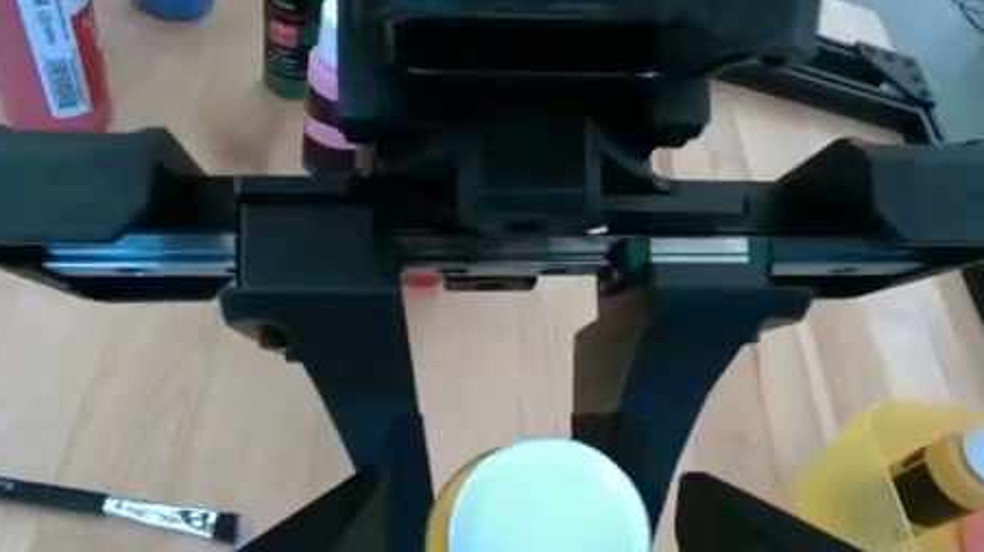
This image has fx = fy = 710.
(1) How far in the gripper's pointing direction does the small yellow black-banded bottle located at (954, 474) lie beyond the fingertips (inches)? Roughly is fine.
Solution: 7 in in the pointing direction.
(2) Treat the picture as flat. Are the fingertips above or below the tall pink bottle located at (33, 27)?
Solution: In the picture, the fingertips are below the tall pink bottle located at (33, 27).
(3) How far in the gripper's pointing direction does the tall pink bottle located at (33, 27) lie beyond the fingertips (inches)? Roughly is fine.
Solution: 9 in in the pointing direction.
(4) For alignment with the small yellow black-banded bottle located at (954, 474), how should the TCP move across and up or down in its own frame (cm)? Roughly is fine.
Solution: In the end effector's frame, pointing the fingers straight at the small yellow black-banded bottle located at (954, 474) calls for a shift of 19 cm right and 9 cm down.
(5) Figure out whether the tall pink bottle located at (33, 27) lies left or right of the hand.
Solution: It's left for the tall pink bottle located at (33, 27).
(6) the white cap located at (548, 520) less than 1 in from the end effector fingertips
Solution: Yes
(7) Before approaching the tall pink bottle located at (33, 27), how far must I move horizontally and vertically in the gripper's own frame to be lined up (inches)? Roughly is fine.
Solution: To line the gripper up with the tall pink bottle located at (33, 27) in its own frame, it should move 8 in left and 4 in up.
